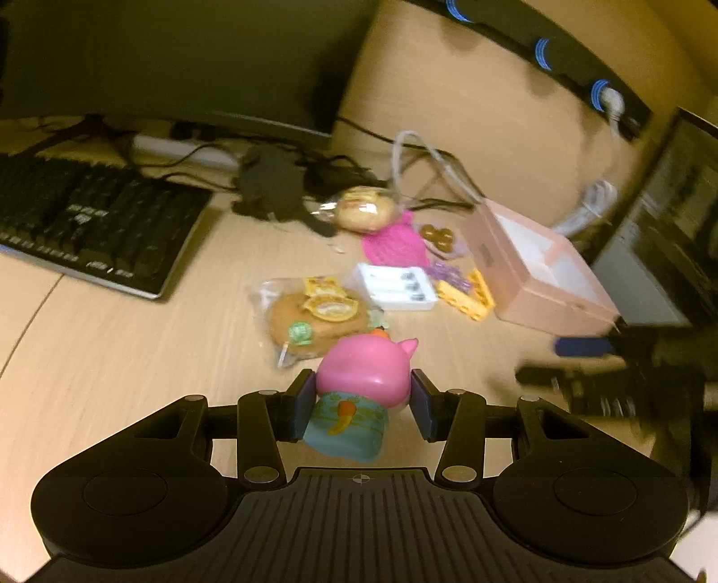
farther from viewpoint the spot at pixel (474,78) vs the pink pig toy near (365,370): the spot at pixel (474,78)
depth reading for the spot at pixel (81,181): 235mm
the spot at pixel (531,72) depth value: 390mm
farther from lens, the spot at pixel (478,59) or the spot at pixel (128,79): the spot at pixel (478,59)
